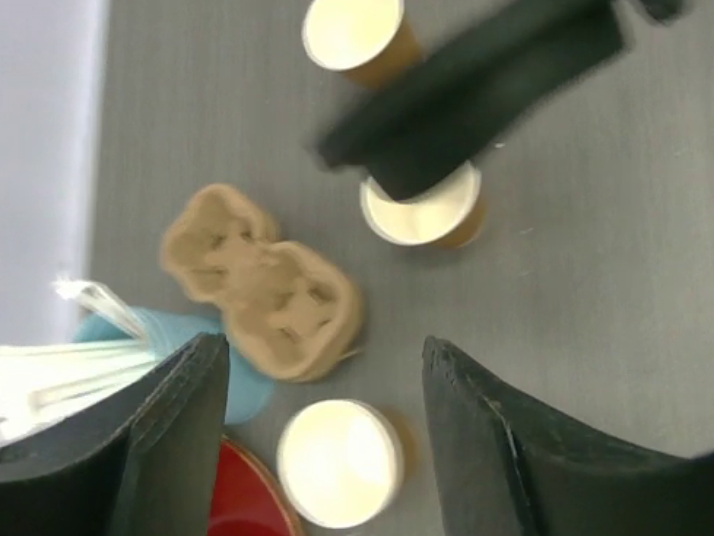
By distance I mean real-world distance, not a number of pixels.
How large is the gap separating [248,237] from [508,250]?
0.246 meters

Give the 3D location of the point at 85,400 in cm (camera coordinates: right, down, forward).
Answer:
(-22.0, 10.8, 45.3)

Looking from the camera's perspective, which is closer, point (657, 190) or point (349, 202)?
point (657, 190)

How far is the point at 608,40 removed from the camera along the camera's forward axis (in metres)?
0.121

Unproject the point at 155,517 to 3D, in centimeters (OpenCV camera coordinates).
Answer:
(-3.1, 3.9, 8.7)

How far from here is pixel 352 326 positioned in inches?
19.00

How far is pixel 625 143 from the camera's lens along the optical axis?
458 mm

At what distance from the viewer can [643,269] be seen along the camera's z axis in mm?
437

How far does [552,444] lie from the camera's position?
79 mm

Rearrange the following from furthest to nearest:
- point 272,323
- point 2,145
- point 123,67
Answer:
point 123,67
point 2,145
point 272,323

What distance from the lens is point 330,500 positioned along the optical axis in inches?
15.75

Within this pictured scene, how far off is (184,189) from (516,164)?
0.370 meters

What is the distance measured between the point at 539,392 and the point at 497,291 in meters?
0.087

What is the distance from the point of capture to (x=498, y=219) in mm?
491

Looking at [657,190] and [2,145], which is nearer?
[657,190]

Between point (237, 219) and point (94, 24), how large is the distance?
436 millimetres

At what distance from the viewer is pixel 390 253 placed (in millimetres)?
529

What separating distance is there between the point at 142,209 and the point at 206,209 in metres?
0.163

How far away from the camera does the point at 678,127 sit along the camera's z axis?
1.456 ft

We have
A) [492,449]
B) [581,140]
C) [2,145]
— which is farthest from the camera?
[2,145]

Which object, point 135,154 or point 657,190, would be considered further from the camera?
point 135,154

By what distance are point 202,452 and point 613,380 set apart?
0.388 metres

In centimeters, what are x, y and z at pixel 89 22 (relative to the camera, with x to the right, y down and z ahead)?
(-36.7, -33.7, 77.5)
